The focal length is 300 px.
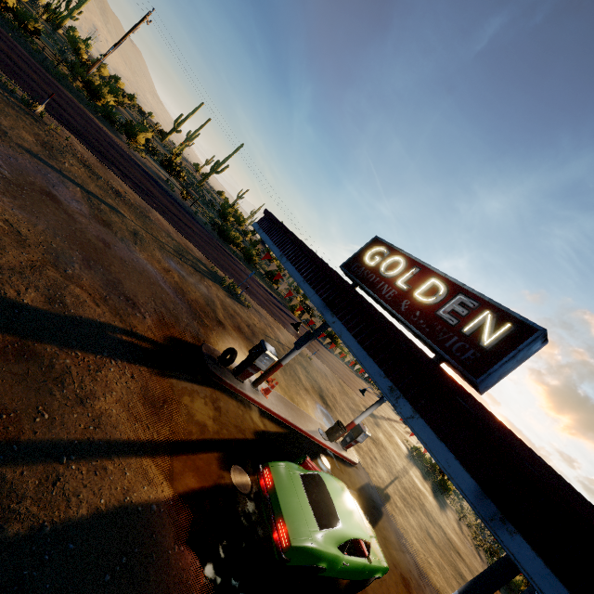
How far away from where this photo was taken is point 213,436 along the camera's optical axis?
24.1ft

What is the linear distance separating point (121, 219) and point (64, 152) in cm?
348

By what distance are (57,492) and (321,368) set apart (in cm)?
2254

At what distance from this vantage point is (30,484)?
12.0 ft

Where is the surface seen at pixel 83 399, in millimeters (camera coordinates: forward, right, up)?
(5074, -3639, -1752)

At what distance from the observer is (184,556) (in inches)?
182

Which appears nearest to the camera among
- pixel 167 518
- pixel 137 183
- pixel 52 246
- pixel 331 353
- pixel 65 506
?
pixel 65 506

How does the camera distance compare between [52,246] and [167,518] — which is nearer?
[167,518]

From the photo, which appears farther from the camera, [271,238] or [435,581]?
[435,581]

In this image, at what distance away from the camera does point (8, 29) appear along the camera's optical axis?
18703mm

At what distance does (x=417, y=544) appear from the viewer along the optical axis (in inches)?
584

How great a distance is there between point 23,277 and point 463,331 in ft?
29.2

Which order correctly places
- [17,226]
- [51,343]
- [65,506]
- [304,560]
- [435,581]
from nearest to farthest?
[65,506]
[51,343]
[304,560]
[17,226]
[435,581]

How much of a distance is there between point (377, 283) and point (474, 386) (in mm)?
3605

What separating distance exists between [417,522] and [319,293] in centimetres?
1881

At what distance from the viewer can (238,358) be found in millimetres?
12281

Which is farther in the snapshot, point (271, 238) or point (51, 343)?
point (271, 238)

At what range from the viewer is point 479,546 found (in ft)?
89.7

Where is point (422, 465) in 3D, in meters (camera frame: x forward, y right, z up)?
(35.09, 14.86, -19.90)

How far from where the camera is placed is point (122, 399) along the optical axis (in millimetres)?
5773

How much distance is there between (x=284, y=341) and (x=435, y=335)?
15248 millimetres

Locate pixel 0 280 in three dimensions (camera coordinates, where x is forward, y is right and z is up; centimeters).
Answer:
(537, -536, 29)

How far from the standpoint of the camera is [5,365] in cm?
442
